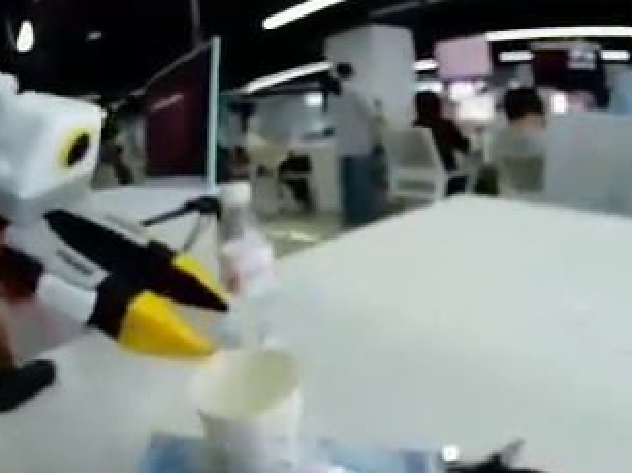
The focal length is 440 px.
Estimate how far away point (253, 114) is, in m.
4.925
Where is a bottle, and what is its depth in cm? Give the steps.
Pixel: (246, 257)
Edge pixels: (219, 264), (273, 264)
Span in pixels = 273 - 219 = 54 px
Actual span ≈ 5.6 cm
Depth = focal length × actual span / span in pixels = 440 × 5.6 / 54 = 45.6 cm
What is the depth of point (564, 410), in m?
0.298
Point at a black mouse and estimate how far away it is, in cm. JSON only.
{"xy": [11, 387], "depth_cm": 42.9}
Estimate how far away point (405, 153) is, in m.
2.874
